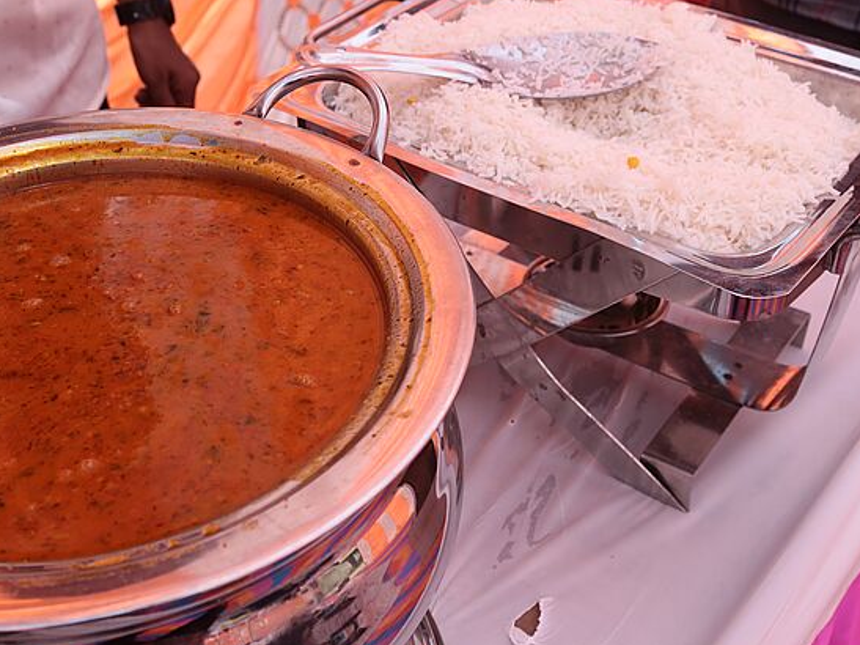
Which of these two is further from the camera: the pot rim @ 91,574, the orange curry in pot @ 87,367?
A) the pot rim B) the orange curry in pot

B

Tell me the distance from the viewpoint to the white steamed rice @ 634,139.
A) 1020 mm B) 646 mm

A

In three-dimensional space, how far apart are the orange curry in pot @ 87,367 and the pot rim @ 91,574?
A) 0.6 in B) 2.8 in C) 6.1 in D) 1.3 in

C

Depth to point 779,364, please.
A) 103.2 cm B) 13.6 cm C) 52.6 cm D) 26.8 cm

A

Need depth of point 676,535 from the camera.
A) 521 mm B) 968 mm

B

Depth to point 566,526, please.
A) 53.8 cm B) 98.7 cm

B

